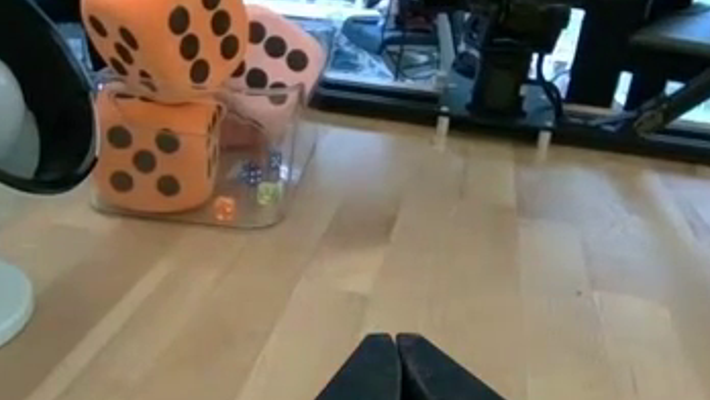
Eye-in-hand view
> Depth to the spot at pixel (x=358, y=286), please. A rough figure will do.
46 centimeters
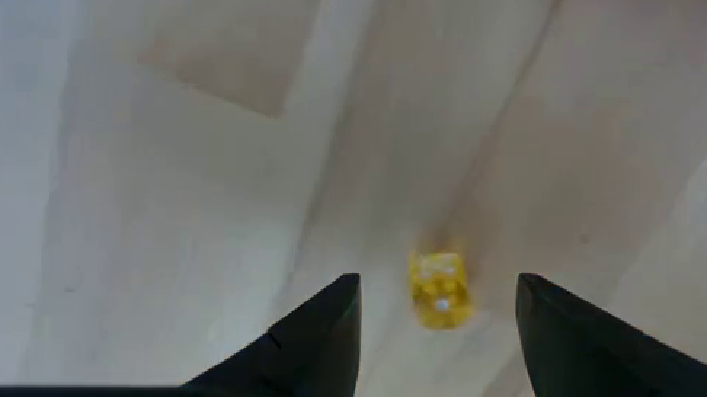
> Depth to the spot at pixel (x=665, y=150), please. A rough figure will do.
11 centimeters
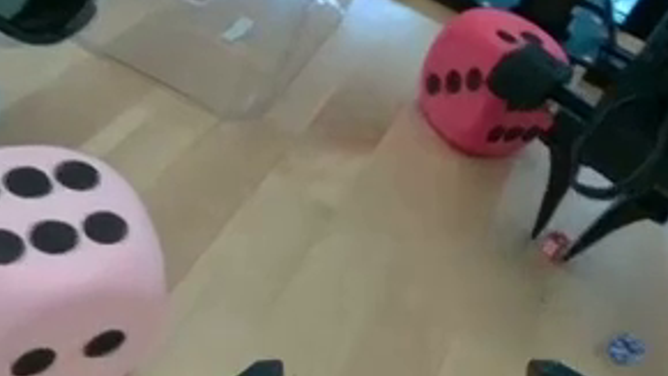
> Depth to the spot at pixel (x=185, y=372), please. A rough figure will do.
38 centimeters
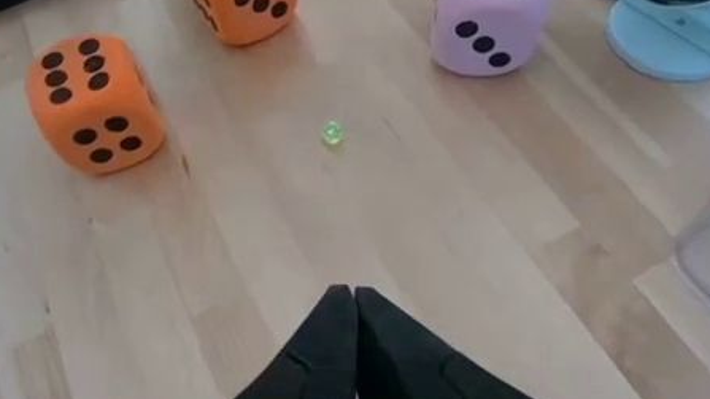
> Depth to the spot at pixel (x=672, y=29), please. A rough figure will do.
46 centimeters
